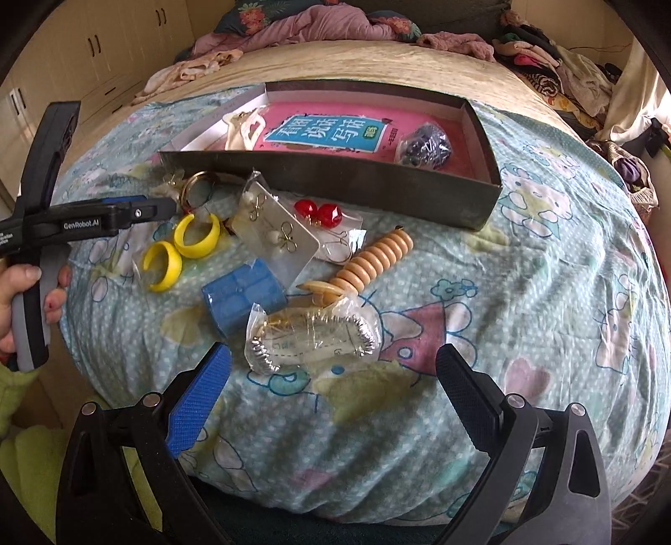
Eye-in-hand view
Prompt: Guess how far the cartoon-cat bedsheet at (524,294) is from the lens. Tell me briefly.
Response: Close to 13.1 centimeters.

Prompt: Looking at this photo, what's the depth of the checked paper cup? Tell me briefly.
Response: I don't see the checked paper cup anywhere in the frame.

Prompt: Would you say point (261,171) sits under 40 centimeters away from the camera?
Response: yes

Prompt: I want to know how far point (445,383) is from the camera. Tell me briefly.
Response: It's 9.7 centimeters away.

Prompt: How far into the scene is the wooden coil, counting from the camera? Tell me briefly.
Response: Close to 15.2 centimeters.

